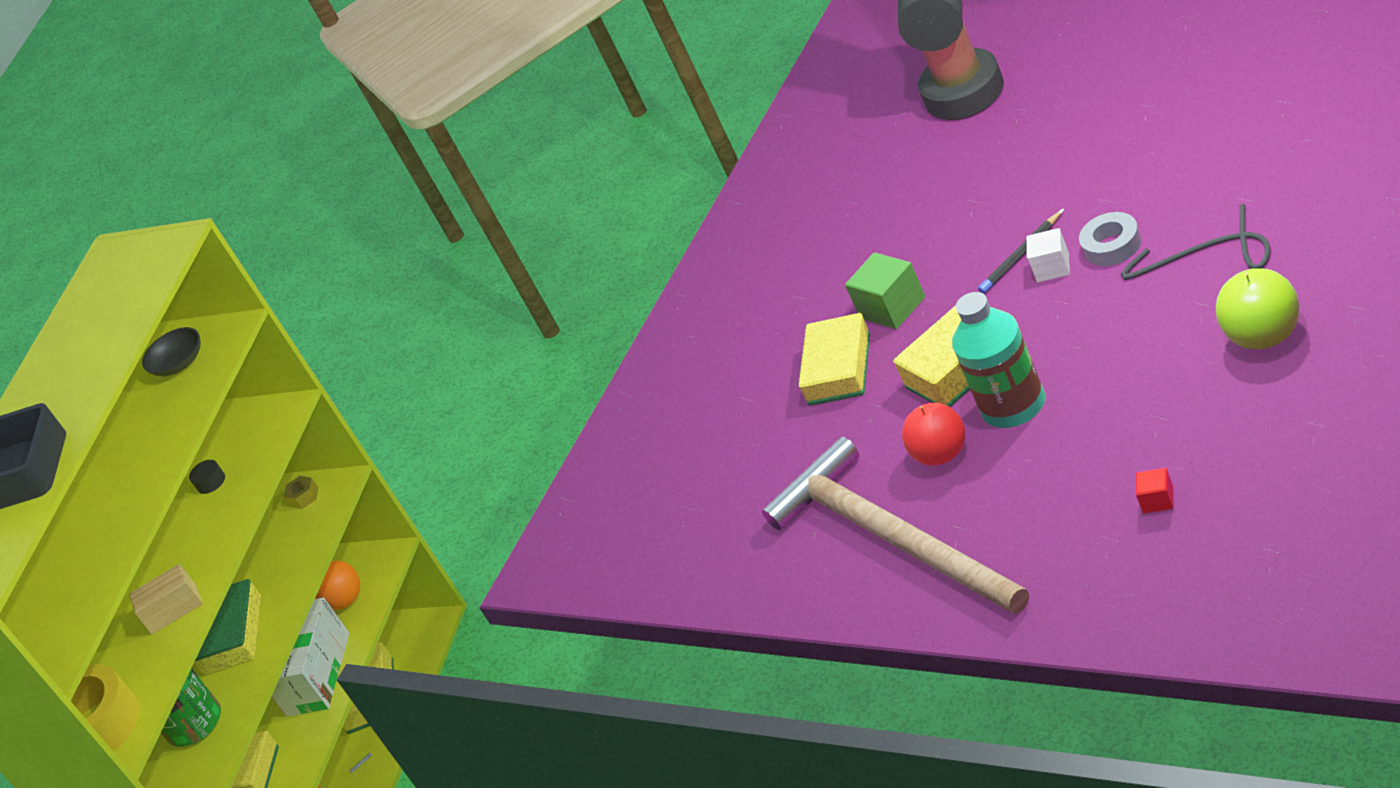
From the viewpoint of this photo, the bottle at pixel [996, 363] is 2.33 metres away.
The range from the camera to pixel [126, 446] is 3.01 metres.
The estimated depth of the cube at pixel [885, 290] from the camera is 2.53 metres.
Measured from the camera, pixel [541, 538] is 2.53 metres away.
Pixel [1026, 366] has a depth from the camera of 2.36 metres.
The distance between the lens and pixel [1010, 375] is 2.35 metres.
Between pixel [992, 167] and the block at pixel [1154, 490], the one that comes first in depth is the block at pixel [1154, 490].
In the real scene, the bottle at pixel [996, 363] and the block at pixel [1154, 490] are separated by 0.21 metres, point to point.
